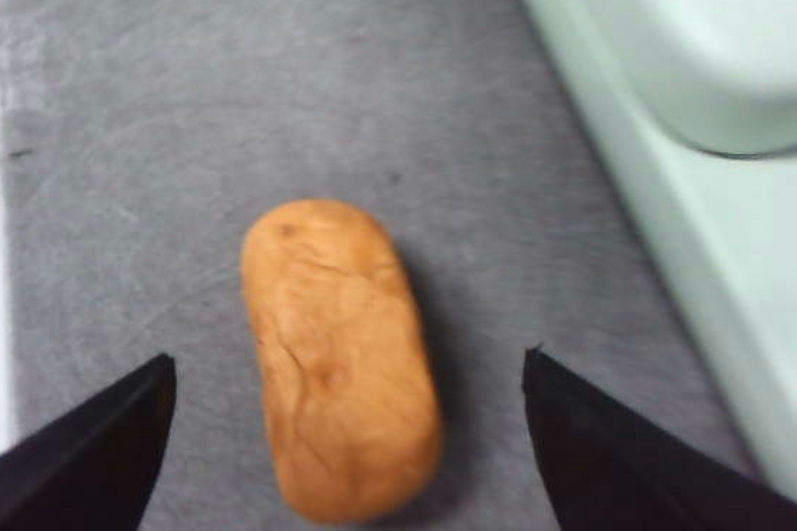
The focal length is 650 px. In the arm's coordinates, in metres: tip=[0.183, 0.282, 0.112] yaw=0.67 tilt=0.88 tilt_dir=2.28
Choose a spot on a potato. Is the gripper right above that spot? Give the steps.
Potato: pixel (338, 357)
Spot straight below the gripper: (357, 425)
Offset right in the image ≈ -0.006 m
Offset up in the image ≈ 0.017 m
Image right, in the arm's axes = (cos(yaw), sin(yaw)) = (cos(0.67), sin(0.67)) = (0.784, 0.621)
Image up, in the arm's axes = (-sin(yaw), cos(yaw)) = (-0.621, 0.784)
Move = offset right × image right + offset up × image up = -0.006 × (0.784, 0.621) + 0.017 × (-0.621, 0.784) = (-0.015, 0.010) m
Goal = tip + move = (0.183, 0.282) + (-0.015, 0.010) = (0.168, 0.292) m
Length of the move = √((-0.015)² + 0.010²) = 0.018 m
Lined up (within 0.02 m)? 0.018 < 0.02, so yes
